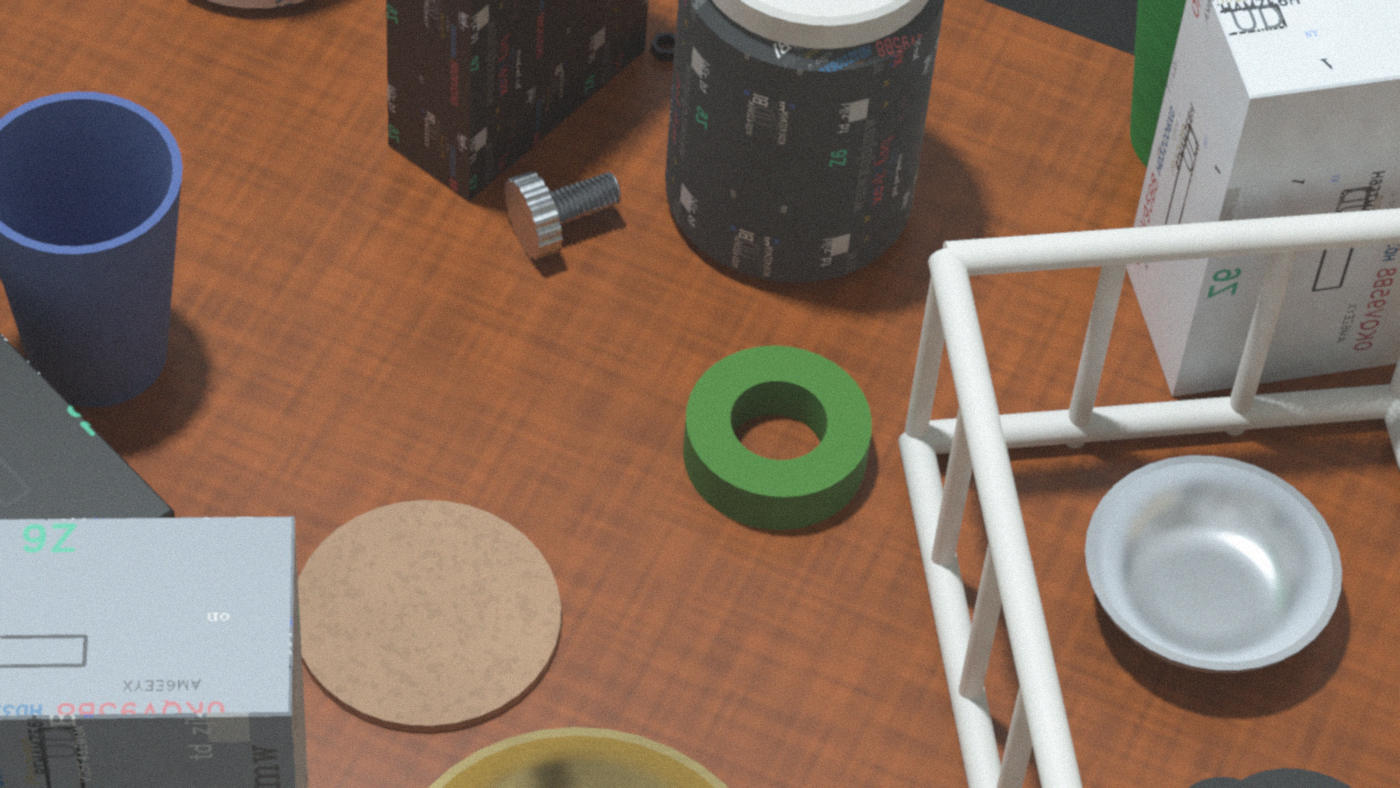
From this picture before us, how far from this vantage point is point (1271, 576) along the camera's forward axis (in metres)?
1.25

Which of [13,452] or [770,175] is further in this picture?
[770,175]

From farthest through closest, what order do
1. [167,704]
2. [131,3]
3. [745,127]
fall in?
[131,3] > [745,127] > [167,704]

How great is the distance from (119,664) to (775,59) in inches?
13.09

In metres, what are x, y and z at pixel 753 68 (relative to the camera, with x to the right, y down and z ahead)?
(0.017, -0.104, 1.229)

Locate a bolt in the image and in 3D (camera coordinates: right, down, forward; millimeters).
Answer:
(553, 208), at (-49, -63, 1299)

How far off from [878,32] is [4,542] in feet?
1.14

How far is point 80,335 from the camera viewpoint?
1.23 meters

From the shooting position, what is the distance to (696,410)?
126.0cm

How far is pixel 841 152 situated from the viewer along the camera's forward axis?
1257mm

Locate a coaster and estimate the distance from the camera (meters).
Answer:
[427,616], 1.225 meters

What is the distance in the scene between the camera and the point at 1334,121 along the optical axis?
3.911 feet

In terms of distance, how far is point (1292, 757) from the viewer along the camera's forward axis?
1.22 meters

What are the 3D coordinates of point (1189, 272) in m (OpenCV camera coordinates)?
(0.160, -0.040, 1.259)

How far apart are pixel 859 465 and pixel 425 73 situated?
19.9cm

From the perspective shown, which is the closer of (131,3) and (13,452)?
(13,452)

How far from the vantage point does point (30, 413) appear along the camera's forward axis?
1178 mm

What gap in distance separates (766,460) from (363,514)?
0.433ft

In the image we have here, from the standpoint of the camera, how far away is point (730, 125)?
1.26 metres
